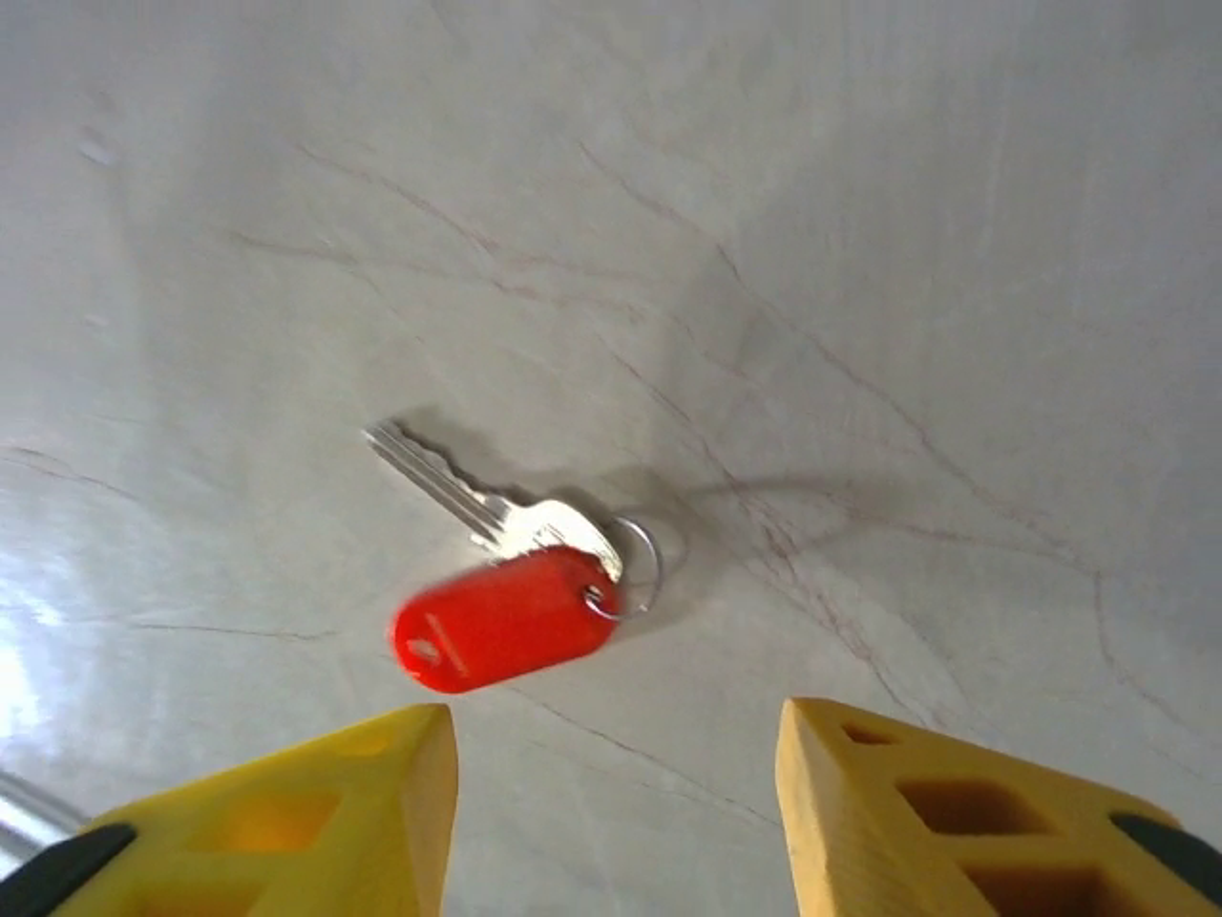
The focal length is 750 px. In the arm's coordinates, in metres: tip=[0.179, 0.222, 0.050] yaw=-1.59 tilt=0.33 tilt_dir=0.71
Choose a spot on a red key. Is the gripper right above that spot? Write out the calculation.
Red key: pixel (527, 612)
Where the gripper would land: (667, 602)
Error right in the image: about -0.025 m
Error up in the image: about -0.001 m
Image right, in the arm's axes = (cos(yaw), sin(yaw)) = (cos(-1.59), sin(-1.59)) = (-0.019, -1.000)
Image up, in the arm's axes = (-sin(yaw), cos(yaw)) = (1.000, -0.019)
Move = error right * image right + error up * image up = -0.025 * (-0.019, -1.000) + (-0.001) * (1.000, -0.019) = (-0.001, 0.025) m
Target = tip + move = (0.179, 0.222) + (-0.001, 0.025) = (0.178, 0.247) m
Distance to move = sqrt((-0.001)^2 + 0.025^2) = 0.025 m
Lined up (within 0.02 m)? 0.025 >= 0.02, so no
